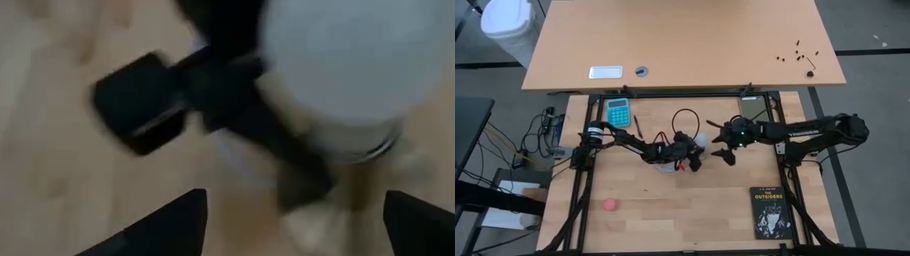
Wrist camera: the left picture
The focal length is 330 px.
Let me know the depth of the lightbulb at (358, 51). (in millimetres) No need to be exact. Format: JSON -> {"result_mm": 92}
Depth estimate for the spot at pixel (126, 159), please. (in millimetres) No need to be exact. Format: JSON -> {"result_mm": 280}
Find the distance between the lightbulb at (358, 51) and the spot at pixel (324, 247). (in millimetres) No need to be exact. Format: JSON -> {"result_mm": 134}
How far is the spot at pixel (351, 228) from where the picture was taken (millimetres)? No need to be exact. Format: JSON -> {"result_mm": 188}
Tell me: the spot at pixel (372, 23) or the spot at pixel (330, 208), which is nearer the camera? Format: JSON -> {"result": "spot at pixel (372, 23)"}
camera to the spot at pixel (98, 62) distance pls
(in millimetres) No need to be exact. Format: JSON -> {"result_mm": 371}
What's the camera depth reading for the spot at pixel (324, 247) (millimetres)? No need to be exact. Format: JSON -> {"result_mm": 188}
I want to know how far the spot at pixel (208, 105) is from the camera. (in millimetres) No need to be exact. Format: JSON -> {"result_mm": 161}
